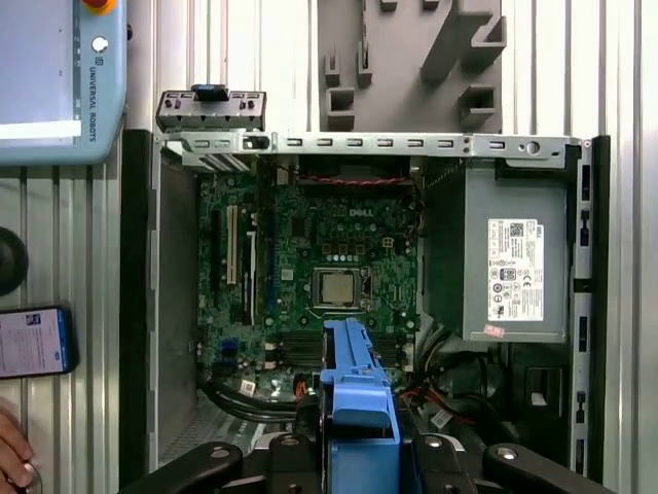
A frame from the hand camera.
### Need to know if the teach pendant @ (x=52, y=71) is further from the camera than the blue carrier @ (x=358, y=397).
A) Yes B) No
A

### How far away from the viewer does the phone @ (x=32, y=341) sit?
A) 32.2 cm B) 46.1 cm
B

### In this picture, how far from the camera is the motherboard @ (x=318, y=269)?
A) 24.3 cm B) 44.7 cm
B

